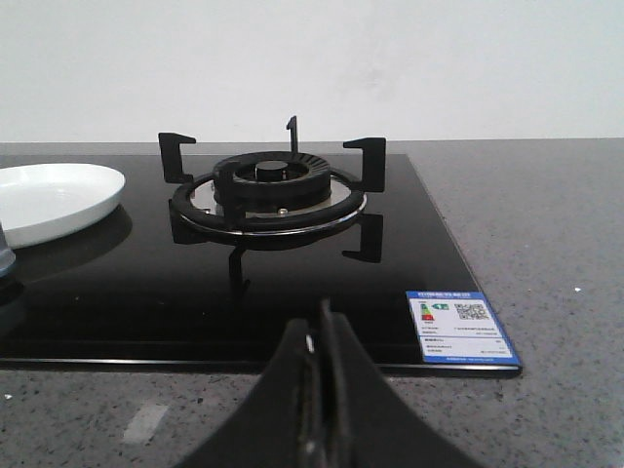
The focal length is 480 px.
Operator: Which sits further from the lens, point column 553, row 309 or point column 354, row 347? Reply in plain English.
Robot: Point column 553, row 309 lies farther out.
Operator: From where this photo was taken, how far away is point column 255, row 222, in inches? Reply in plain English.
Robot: Roughly 14.8 inches.
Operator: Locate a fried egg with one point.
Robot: I can't spot any fried egg.
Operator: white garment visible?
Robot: no
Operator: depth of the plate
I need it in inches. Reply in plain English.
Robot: It's roughly 18.3 inches from the lens.
